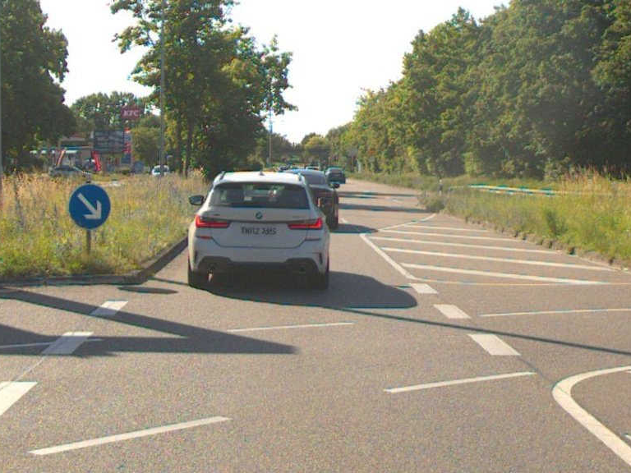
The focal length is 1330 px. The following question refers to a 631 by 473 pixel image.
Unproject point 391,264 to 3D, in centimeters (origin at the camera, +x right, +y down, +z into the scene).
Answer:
(123, 43, 2155)

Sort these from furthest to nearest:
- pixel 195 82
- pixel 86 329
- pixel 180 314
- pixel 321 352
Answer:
pixel 195 82, pixel 180 314, pixel 86 329, pixel 321 352

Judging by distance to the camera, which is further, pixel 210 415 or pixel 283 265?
pixel 283 265

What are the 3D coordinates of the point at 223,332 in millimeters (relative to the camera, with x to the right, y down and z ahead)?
(-860, 854, 12434)

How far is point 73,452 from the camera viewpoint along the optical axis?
7.12 m

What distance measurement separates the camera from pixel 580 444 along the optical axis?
24.5 feet

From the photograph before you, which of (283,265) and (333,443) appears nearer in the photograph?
(333,443)

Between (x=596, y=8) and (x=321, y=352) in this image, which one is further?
(x=596, y=8)

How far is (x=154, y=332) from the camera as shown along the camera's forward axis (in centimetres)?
1214

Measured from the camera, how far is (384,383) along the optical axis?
9.49 m

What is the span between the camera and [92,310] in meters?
13.9

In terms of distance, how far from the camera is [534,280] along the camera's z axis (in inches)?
742

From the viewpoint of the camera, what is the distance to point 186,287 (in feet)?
54.9

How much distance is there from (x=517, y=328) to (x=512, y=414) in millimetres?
4619

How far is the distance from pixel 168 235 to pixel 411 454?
16939 mm

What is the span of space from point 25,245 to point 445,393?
9.84 metres

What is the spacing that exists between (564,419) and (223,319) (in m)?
5.86

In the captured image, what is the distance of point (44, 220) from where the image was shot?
20.8 meters

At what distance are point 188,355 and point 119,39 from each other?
52194 mm

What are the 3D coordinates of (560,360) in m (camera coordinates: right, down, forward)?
(1.98, 0.95, 10.75)

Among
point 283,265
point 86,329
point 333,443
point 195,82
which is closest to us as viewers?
point 333,443

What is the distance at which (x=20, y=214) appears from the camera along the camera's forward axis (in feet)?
64.6

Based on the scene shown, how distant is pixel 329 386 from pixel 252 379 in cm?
62
